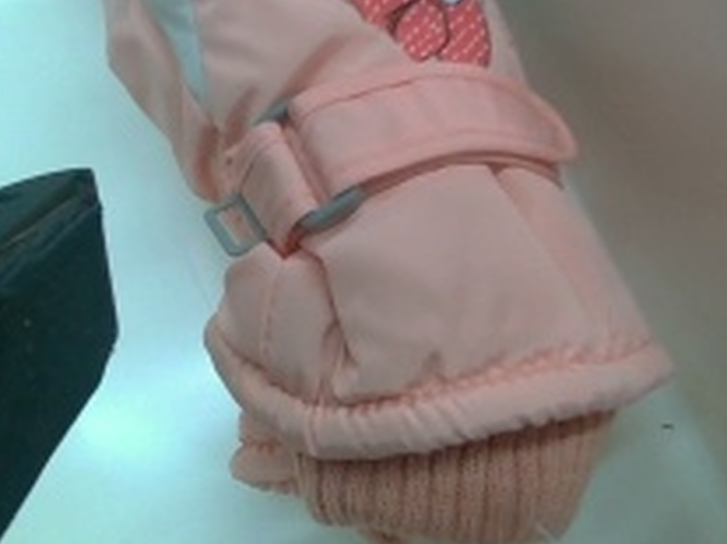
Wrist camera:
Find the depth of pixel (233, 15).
approximately 15.3 cm
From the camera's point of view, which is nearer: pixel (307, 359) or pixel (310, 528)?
pixel (307, 359)
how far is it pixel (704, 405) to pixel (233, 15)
approximately 16.2 cm
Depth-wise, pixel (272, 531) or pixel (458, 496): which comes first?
pixel (458, 496)
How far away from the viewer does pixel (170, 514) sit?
approximately 21.6 cm
